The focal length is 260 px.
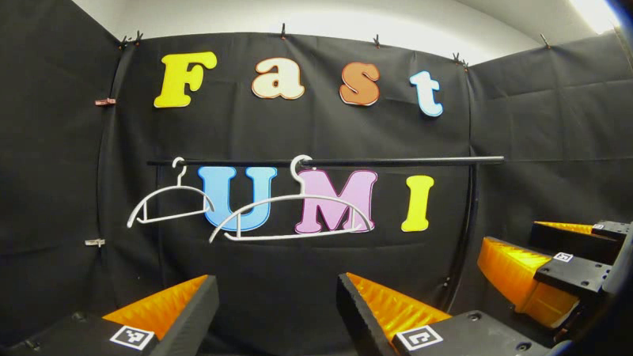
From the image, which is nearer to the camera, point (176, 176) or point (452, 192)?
point (176, 176)

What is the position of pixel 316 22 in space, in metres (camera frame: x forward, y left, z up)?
(1.286, -0.041, 1.077)

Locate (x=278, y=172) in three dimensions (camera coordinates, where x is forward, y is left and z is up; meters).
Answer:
(1.076, 0.164, 0.028)

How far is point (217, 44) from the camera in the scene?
1.032 metres

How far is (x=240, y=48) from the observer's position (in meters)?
1.053

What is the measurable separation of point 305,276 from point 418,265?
0.581 metres

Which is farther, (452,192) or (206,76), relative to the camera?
(452,192)

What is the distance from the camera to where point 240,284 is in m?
1.008

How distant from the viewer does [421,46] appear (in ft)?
4.278

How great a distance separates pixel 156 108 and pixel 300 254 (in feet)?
3.309

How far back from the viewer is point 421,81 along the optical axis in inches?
44.25

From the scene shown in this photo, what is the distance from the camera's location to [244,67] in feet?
3.468

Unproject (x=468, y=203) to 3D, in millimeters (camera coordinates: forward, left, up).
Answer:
(1222, -854, -174)

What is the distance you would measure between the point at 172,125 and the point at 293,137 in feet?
1.858

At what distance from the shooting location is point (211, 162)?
63.0 centimetres

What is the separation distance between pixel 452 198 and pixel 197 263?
129.4 cm

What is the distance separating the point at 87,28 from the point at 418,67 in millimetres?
1725

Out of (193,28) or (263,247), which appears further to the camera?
(193,28)

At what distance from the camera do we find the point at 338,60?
1100 millimetres

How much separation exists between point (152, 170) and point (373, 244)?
1075 millimetres

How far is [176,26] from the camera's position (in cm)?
128.5
